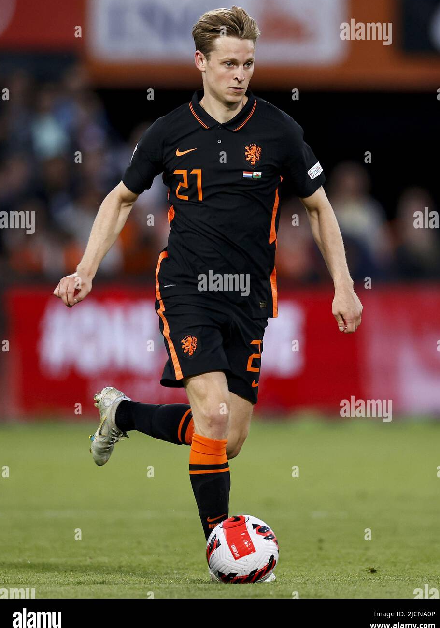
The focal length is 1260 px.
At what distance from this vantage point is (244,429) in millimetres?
6304

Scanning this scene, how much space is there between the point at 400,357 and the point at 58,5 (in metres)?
6.42

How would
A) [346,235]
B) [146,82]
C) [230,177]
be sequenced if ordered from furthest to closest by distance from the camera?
[146,82] > [346,235] > [230,177]

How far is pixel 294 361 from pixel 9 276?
330 cm

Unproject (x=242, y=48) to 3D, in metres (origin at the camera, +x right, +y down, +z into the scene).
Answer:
(0.11, -1.26, 5.96)

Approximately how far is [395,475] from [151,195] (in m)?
5.92

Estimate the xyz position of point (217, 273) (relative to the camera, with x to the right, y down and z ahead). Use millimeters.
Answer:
(-12, -195, 6042)

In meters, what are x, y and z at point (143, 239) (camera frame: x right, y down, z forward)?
(-0.90, -0.87, 14.74)

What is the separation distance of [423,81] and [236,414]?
11.6 m

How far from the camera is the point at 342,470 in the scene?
10.7 m

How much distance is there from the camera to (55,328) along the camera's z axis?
13.7 meters

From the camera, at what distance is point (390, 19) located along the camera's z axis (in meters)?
16.7

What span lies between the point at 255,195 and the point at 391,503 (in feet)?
11.3

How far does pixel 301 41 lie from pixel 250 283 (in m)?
10.9

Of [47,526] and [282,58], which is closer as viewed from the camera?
[47,526]

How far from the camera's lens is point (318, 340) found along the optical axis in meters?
14.0

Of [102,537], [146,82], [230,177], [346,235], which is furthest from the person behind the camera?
[146,82]

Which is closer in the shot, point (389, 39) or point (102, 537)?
point (102, 537)

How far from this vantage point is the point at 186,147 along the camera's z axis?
6.12m

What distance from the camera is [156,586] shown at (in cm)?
540

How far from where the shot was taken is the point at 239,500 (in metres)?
8.96

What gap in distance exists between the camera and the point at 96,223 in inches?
250

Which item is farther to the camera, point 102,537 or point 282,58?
point 282,58
